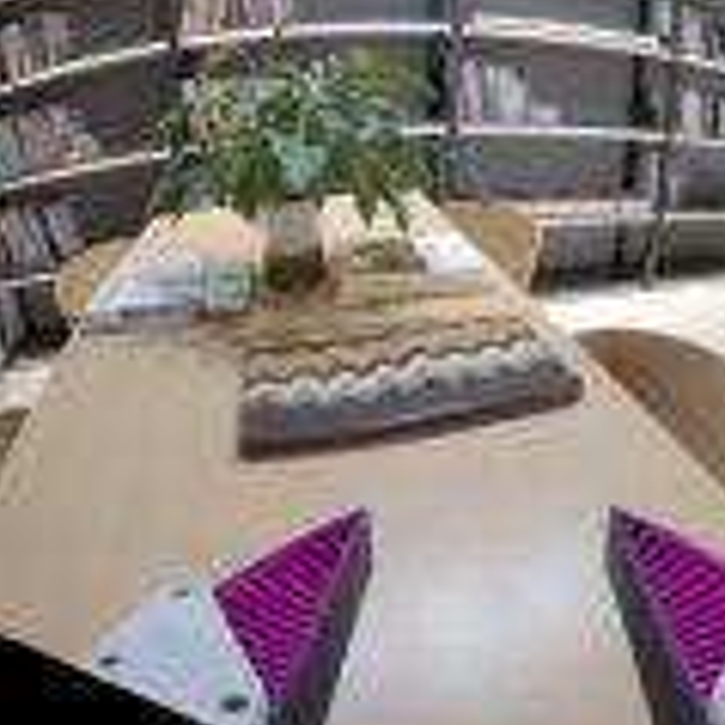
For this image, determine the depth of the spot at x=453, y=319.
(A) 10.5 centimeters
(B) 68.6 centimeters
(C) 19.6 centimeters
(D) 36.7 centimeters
B
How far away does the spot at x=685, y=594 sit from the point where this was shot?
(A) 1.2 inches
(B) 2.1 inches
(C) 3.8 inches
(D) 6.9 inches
C
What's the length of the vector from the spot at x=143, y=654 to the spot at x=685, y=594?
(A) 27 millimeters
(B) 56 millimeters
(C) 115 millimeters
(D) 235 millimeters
C
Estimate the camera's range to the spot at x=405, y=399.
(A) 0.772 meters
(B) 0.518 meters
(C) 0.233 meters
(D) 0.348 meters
B
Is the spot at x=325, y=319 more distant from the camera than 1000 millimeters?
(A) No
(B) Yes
A
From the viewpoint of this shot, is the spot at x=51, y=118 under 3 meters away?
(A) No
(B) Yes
B
